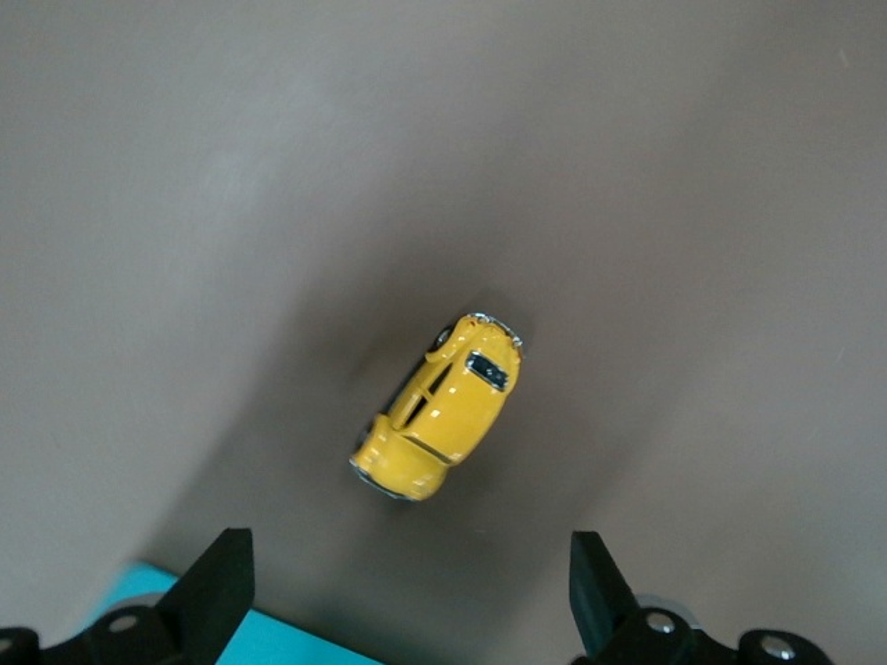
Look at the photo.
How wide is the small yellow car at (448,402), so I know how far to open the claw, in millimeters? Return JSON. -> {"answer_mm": 50}
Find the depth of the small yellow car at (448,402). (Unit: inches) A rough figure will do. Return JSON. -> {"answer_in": 10}
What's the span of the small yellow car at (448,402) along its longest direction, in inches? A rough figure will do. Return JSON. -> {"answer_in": 4}
